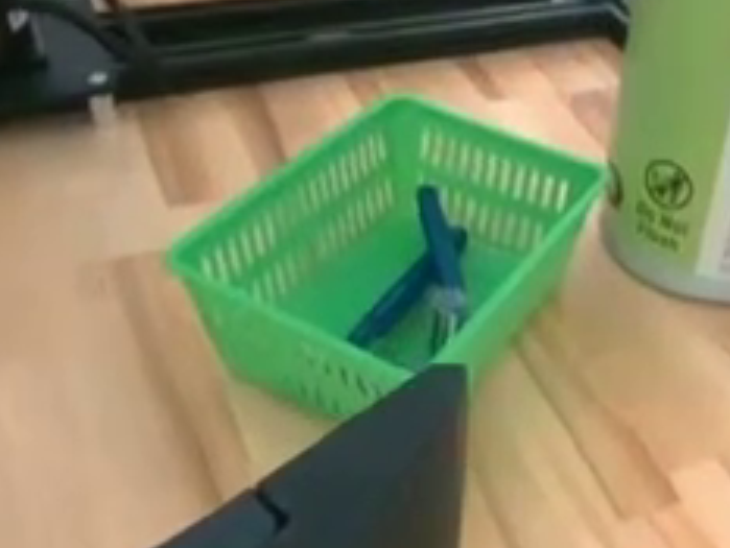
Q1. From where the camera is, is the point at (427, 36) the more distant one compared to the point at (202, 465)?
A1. yes

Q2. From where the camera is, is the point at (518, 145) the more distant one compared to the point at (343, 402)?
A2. yes

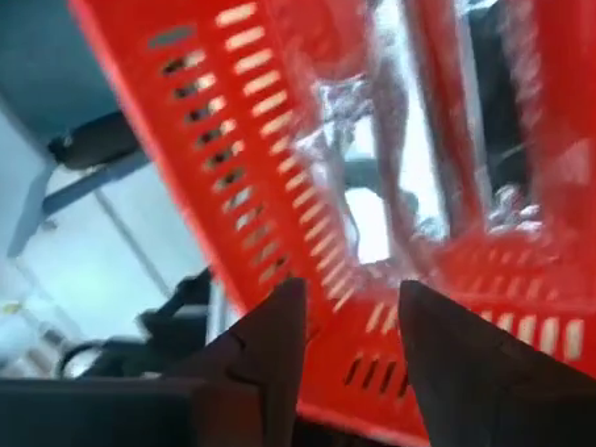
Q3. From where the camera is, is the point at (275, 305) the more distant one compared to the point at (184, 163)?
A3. no

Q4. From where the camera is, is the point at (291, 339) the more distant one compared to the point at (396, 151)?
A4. no

